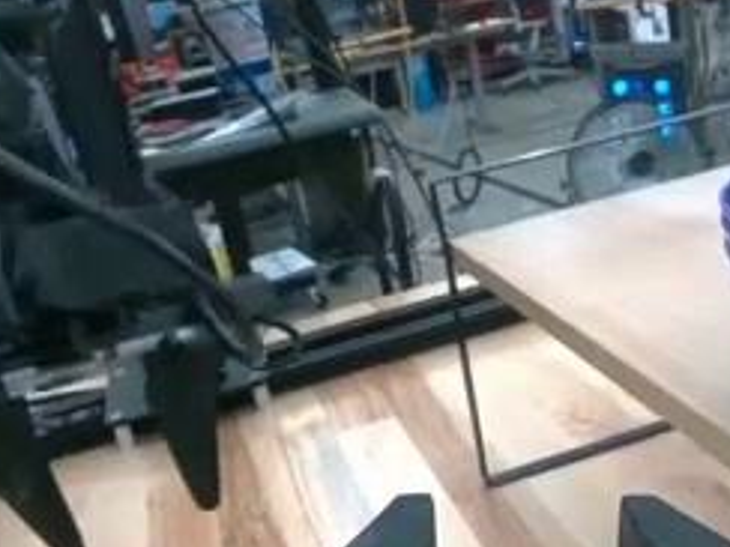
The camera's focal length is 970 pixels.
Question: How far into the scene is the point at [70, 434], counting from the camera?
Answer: 0.769m from the camera.

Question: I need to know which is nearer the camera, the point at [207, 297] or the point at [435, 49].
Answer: Going with the point at [207, 297].

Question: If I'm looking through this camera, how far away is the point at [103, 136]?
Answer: The camera is 0.460m from the point at [103, 136].

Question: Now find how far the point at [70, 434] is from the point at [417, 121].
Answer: That's roughly 3.712m.

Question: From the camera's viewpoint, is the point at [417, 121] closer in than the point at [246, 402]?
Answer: no

